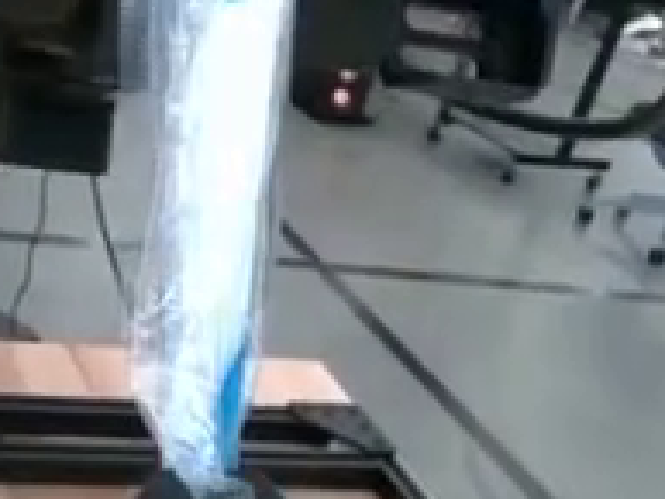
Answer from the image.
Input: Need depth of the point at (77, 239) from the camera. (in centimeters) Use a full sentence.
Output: Seen from the camera, the point at (77, 239) lies at a depth of 336.8 cm.
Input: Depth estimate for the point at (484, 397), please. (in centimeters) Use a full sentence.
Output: From the lens, the point at (484, 397) is about 321.4 cm away.
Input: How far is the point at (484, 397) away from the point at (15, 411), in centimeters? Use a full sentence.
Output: Between the point at (484, 397) and the point at (15, 411), the distance is 259.4 cm.
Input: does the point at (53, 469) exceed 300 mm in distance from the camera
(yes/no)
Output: Yes.
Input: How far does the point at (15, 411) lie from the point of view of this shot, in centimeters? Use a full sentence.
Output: The point at (15, 411) appears at a camera distance of 71.1 cm.
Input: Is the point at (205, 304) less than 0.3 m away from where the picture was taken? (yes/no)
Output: Yes.
